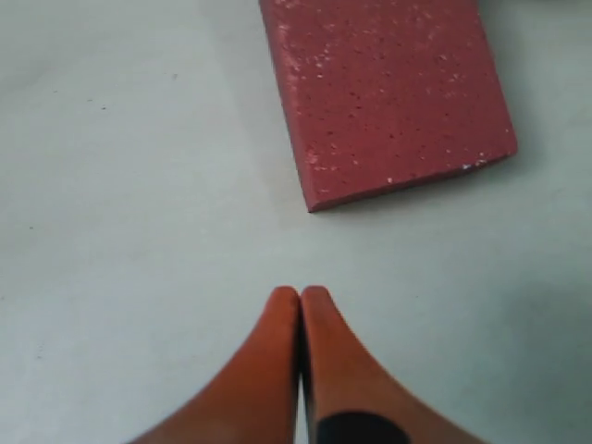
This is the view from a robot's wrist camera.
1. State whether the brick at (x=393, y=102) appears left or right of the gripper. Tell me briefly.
Right, judging by the image.
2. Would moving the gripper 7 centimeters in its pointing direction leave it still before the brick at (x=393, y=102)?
Yes
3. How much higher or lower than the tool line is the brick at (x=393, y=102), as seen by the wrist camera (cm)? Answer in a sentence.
I'd say 3.4 centimeters up.
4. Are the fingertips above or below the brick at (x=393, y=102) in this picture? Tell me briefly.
The fingertips appear below the brick at (x=393, y=102) in the picture.
